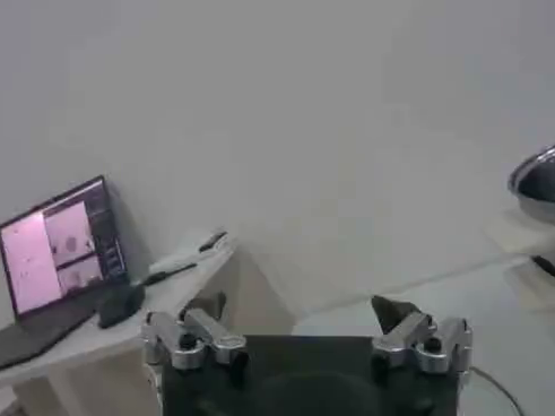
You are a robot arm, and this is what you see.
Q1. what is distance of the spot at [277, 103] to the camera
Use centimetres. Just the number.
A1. 68.9

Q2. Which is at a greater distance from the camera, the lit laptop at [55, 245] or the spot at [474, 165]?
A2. lit laptop at [55, 245]

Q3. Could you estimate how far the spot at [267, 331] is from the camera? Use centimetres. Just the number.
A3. 80.9

